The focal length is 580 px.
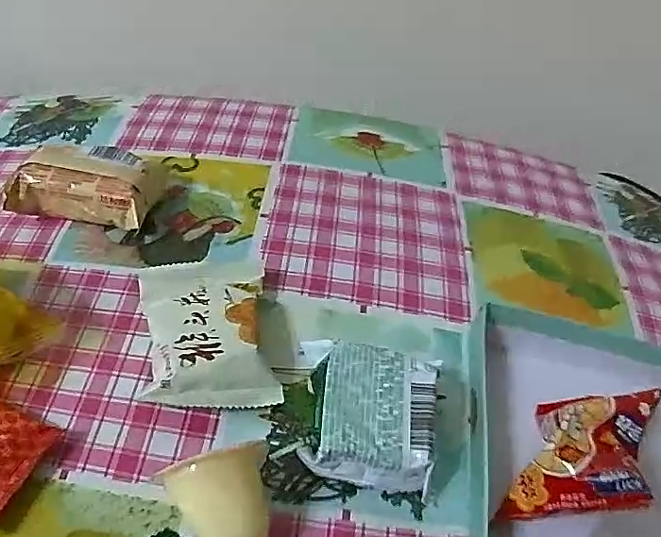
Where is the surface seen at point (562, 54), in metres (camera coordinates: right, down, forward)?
(0.191, -0.183, 0.430)

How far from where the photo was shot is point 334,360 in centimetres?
25.0

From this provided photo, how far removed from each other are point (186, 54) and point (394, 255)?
25.4 centimetres

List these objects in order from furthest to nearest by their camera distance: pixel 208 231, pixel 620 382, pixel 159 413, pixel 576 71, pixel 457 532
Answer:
pixel 576 71 > pixel 208 231 > pixel 620 382 > pixel 159 413 > pixel 457 532

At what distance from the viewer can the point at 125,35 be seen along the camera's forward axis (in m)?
0.444

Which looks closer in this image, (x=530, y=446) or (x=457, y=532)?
(x=457, y=532)

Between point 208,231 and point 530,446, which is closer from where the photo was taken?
point 530,446

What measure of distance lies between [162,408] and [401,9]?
348 millimetres

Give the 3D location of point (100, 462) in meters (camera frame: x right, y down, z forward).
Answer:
(-0.098, 0.081, 0.224)

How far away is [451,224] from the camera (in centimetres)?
37.5

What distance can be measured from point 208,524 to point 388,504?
0.265 ft

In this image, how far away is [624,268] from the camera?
378 millimetres

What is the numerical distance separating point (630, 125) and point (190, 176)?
36.9 cm

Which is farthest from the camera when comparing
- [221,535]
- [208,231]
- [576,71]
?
[576,71]

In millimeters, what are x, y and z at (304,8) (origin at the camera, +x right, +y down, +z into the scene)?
(-13, -208, 429)

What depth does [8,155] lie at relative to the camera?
1.284ft

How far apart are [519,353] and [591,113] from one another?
0.268m

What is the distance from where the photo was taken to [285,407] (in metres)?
0.261

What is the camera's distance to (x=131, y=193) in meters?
0.313

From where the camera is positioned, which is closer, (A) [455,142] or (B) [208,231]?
(B) [208,231]

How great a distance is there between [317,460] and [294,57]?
340 mm

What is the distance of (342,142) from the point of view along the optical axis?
0.429m

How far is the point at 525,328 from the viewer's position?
0.962ft
